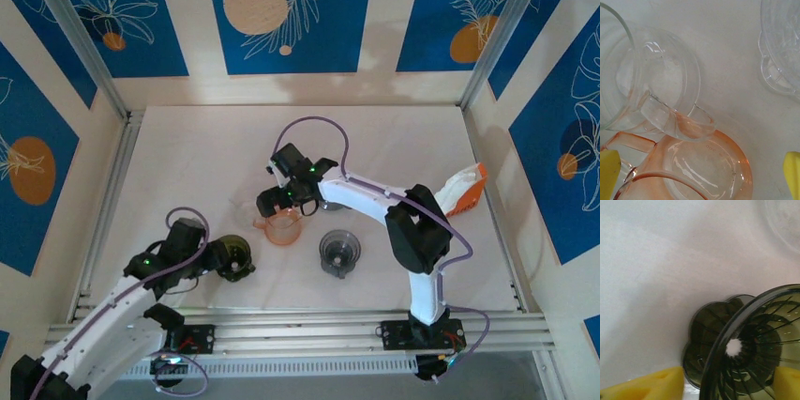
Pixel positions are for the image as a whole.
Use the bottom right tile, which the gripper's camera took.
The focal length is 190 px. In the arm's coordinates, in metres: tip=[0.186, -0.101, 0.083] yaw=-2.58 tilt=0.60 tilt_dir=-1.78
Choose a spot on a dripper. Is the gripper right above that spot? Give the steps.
Dripper: at (783, 344)
Going straight down, the gripper lands at: (696, 347)
Offset right in the picture ≈ 0.063 m
Offset up in the picture ≈ 0.002 m
Picture right, in the arm's axes = (cos(yaw), sin(yaw)) = (cos(-2.58), sin(-2.58)) = (-0.846, -0.533)
Picture up, in the arm's axes = (-sin(yaw), cos(yaw)) = (0.533, -0.846)
Move = offset right * picture right + offset up * picture up = 0.063 * (-0.846, -0.533) + 0.002 * (0.533, -0.846) = (-0.052, -0.035) m
Goal = tip + move = (0.186, -0.101) + (-0.052, -0.035) = (0.134, -0.136) m
Length of the move = sqrt((-0.052)^2 + (-0.035)^2) = 0.063 m
Lined up (within 0.02 m)? 0.063 >= 0.02, so no
